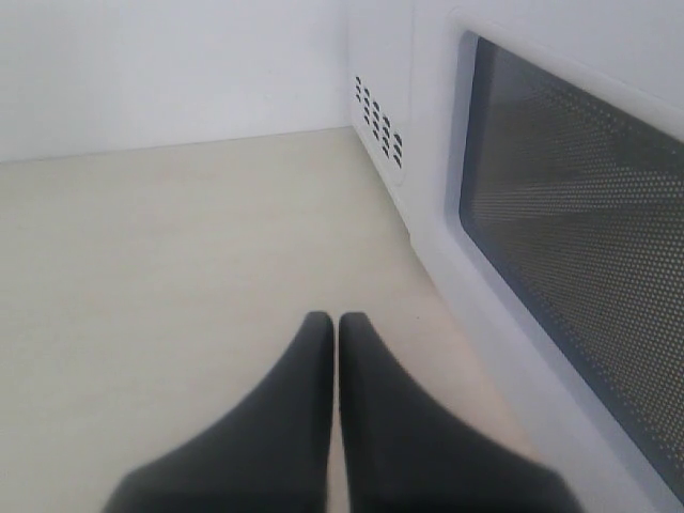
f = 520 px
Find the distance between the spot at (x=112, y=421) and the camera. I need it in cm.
33.3
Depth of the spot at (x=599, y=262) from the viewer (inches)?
9.2
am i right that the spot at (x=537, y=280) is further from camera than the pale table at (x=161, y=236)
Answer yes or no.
no
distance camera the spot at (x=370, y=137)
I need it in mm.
589
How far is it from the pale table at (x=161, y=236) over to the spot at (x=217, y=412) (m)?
0.226
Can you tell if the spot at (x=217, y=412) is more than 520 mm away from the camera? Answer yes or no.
no
